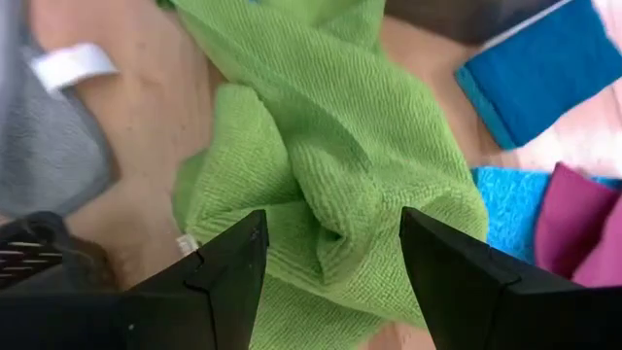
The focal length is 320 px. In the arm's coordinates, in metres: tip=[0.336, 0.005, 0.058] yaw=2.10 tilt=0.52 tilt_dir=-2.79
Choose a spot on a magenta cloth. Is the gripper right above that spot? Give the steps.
Magenta cloth: at (573, 253)
Spot straight below the gripper: (336, 227)
Offset right in the image ≈ 0.143 m
Offset up in the image ≈ -0.014 m
Image right, in the arm's axes = (cos(yaw), sin(yaw)) = (cos(2.10), sin(2.10)) = (-0.505, 0.863)
Image up, in the arm's axes = (-sin(yaw), cos(yaw)) = (-0.863, -0.505)
Move = offset right × image right + offset up × image up = 0.143 × (-0.505, 0.863) + (-0.014) × (-0.863, -0.505) = (-0.060, 0.130) m
Target = tip + move = (0.336, 0.005) + (-0.060, 0.130) = (0.276, 0.135) m
Distance to move = √((-0.060)² + 0.130²) = 0.143 m
Lined up (within 0.02 m)? 0.143 ≥ 0.02, so no
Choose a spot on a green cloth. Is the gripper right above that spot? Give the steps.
Green cloth: at (333, 151)
Spot straight below the gripper: (336, 227)
Offset right in the image ≈ 0.002 m
Offset up in the image ≈ 0.030 m
Image right, in the arm's axes = (cos(yaw), sin(yaw)) = (cos(2.10), sin(2.10)) = (-0.505, 0.863)
Image up, in the arm's axes = (-sin(yaw), cos(yaw)) = (-0.863, -0.505)
Move = offset right × image right + offset up × image up = 0.002 × (-0.505, 0.863) + 0.030 × (-0.863, -0.505) = (-0.027, -0.013) m
Target = tip + move = (0.336, 0.005) + (-0.027, -0.013) = (0.309, -0.008) m
Distance to move = √((-0.027)² + (-0.013)²) = 0.030 m
Lined up (within 0.02 m)? 0.030 ≥ 0.02, so no
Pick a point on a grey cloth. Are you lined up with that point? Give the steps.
Grey cloth: at (54, 155)
Spot straight below the gripper: (336, 227)
Offset right in the image ≈ -0.139 m
Offset up in the image ≈ 0.036 m
Image right, in the arm's axes = (cos(yaw), sin(yaw)) = (cos(2.10), sin(2.10)) = (-0.505, 0.863)
Image up, in the arm's axes = (-sin(yaw), cos(yaw)) = (-0.863, -0.505)
Move = offset right × image right + offset up × image up = -0.139 × (-0.505, 0.863) + 0.036 × (-0.863, -0.505) = (0.039, -0.138) m
Target = tip + move = (0.336, 0.005) + (0.039, -0.138) = (0.375, -0.133) m
Distance to move = √(0.039² + (-0.138)²) = 0.143 m
Lined up (within 0.02 m)? 0.143 ≥ 0.02, so no
